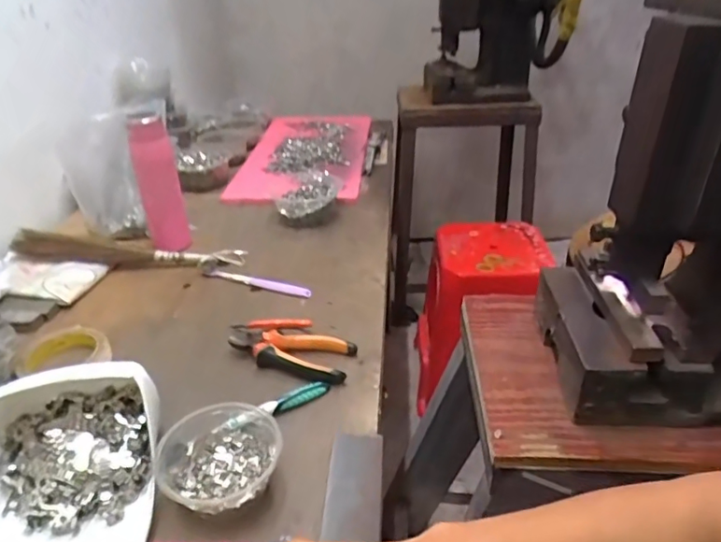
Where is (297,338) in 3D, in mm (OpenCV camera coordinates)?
(-76, 81, 635)

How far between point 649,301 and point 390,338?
1328 mm

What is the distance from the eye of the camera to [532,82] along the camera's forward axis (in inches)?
68.74

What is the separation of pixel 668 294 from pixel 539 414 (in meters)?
0.186

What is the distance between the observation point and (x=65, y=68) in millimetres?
1035

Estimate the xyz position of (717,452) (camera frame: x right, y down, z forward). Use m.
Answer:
(0.365, 0.186, 0.541)

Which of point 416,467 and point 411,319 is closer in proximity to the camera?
point 416,467

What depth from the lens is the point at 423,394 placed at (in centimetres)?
147.1

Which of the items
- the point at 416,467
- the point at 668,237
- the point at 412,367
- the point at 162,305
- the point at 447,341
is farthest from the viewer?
the point at 412,367

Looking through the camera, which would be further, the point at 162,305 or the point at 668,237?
the point at 162,305

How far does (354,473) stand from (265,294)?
0.334 meters

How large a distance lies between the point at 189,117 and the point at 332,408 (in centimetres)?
105.0

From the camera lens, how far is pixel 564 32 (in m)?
1.498

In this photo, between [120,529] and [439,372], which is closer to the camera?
[120,529]

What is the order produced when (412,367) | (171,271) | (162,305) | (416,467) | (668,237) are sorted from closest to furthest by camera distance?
(668,237)
(162,305)
(171,271)
(416,467)
(412,367)

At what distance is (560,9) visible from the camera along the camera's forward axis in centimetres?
144.8

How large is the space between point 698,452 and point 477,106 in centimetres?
125.8

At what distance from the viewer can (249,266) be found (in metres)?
0.810

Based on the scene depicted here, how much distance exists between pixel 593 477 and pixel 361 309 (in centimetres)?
33.4

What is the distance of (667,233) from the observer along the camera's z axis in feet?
1.738

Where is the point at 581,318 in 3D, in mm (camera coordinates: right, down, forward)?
(257, 55, 616)

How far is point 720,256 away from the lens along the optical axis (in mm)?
521

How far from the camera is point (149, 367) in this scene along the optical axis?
658 millimetres
